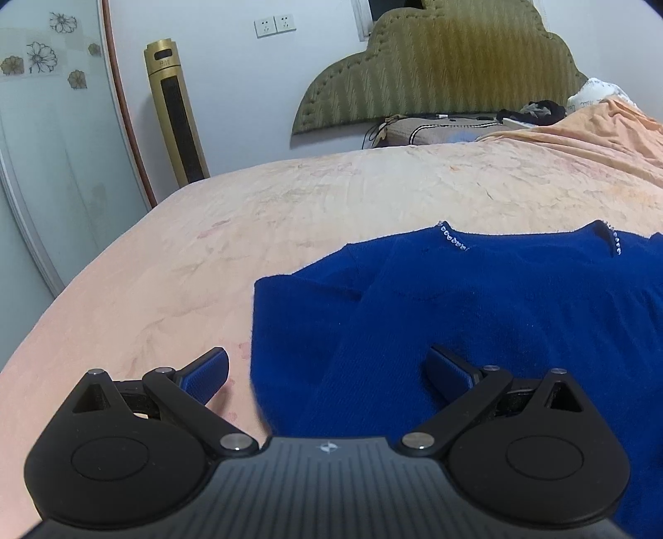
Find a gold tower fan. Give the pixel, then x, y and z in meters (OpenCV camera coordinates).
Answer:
[176, 112], at (-0.529, -0.575, 0.897)

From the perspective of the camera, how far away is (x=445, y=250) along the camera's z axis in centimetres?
23.3

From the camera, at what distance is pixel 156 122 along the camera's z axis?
1093mm

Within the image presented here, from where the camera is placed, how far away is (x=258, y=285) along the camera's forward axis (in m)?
0.217

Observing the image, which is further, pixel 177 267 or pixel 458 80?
pixel 458 80

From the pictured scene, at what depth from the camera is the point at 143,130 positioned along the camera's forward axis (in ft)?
3.589

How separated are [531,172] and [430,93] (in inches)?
41.22

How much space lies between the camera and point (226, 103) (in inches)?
43.93

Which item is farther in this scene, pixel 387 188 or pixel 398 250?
pixel 387 188

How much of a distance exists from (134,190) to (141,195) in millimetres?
60

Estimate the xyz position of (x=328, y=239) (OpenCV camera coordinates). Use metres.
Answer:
(0.002, -0.033, 0.289)

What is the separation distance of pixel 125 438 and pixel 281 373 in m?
0.105

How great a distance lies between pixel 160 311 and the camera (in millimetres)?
233

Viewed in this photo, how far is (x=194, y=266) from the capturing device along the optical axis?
289 mm

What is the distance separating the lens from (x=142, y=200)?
1.179 m

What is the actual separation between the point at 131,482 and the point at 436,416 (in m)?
0.072

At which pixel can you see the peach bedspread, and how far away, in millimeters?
[290, 207], 371 millimeters

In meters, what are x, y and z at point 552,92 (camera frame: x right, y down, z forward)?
(1.275, -1.032, 1.171)

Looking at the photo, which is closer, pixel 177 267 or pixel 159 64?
pixel 177 267
